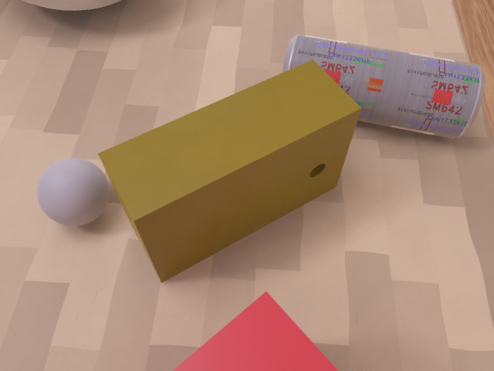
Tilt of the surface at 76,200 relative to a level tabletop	51 degrees
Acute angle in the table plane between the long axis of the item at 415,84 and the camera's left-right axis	14 degrees
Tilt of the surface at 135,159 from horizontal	0 degrees
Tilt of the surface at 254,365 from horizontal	0 degrees
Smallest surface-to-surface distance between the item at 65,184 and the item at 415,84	135 mm
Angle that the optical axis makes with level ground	57 degrees
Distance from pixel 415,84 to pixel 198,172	167 mm
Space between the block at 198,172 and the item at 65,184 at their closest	15 mm
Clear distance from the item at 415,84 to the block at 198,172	18 mm
